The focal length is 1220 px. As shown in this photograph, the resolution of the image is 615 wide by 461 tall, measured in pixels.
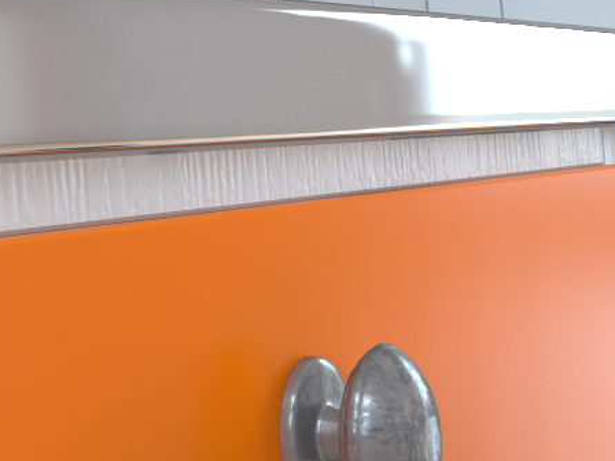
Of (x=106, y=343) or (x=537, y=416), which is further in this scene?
(x=537, y=416)

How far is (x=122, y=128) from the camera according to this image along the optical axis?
0.76ft

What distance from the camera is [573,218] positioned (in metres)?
0.39

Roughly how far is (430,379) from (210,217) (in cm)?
9

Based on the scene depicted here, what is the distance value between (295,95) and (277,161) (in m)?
0.02

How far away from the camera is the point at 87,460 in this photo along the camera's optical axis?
22cm

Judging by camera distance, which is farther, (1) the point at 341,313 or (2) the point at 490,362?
(2) the point at 490,362

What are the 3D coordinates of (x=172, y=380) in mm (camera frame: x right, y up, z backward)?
(-27, -29, -241)

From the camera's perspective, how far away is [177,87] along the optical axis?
24 centimetres

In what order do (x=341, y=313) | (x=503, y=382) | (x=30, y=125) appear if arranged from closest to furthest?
(x=30, y=125), (x=341, y=313), (x=503, y=382)

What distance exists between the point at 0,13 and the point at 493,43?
18cm

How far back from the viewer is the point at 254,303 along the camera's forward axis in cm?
26

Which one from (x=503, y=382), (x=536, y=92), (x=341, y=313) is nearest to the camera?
(x=341, y=313)

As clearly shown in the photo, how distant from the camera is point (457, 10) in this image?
62.5 inches

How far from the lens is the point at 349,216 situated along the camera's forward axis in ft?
0.96

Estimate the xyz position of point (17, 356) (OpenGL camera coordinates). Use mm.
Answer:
(-50, -22, -210)

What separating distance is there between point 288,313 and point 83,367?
61 mm

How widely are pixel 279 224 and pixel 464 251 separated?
81 millimetres

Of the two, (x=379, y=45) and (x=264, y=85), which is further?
(x=379, y=45)

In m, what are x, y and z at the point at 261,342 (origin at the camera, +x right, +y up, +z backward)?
(-0.01, -0.02, -0.26)

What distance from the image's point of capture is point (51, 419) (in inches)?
8.5

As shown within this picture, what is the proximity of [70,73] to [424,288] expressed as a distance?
13 centimetres

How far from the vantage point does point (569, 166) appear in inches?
16.4
